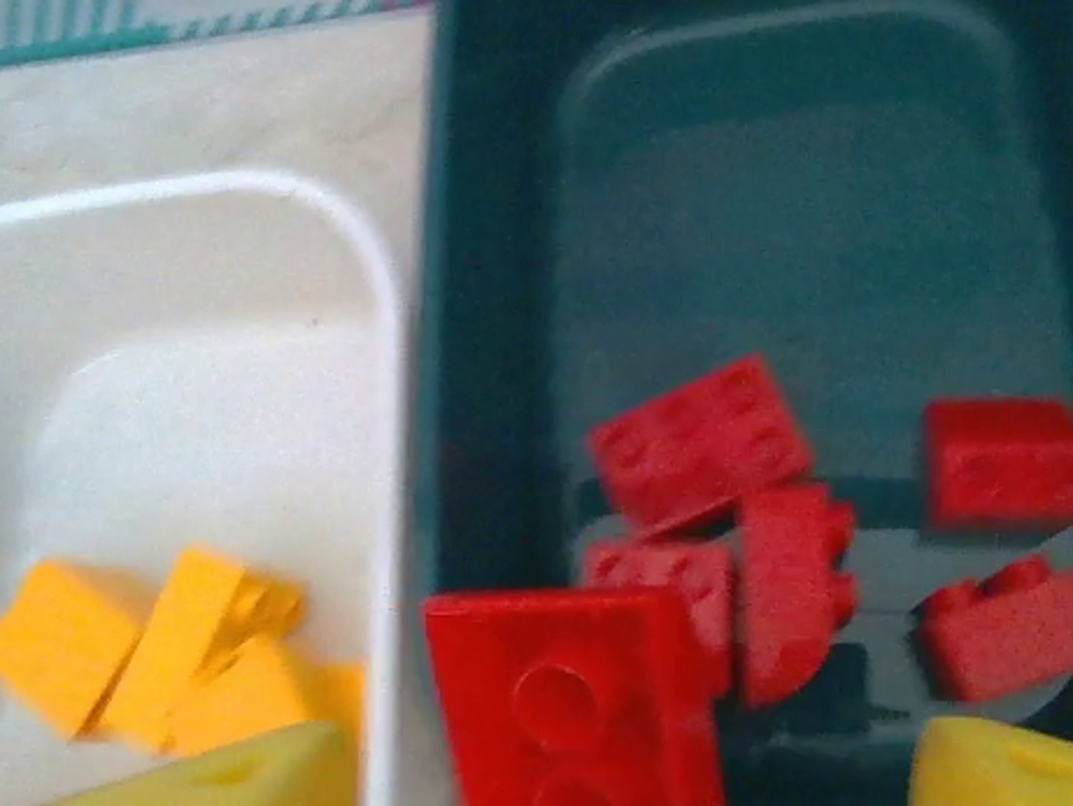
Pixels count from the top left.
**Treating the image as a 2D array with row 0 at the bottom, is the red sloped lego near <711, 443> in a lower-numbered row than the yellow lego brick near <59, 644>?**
No

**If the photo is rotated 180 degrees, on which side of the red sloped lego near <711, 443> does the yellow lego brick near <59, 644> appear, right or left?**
Right

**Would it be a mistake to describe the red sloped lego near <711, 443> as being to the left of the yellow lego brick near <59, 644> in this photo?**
Yes

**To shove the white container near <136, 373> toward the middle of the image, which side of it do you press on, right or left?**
Left

